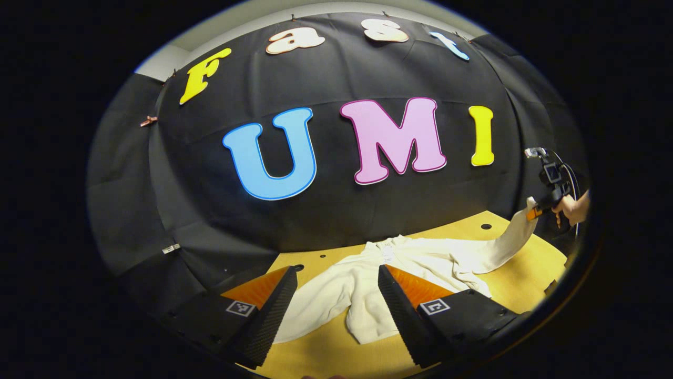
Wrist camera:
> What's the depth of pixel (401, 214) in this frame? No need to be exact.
24 inches.
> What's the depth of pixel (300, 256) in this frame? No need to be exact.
27 inches.
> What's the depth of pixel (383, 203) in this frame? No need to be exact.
23 inches.
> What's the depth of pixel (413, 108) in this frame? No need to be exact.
17 inches.
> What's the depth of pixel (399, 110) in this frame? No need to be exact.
18 inches.
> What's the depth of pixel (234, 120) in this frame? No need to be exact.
18 inches.
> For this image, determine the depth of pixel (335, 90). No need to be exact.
17 inches.
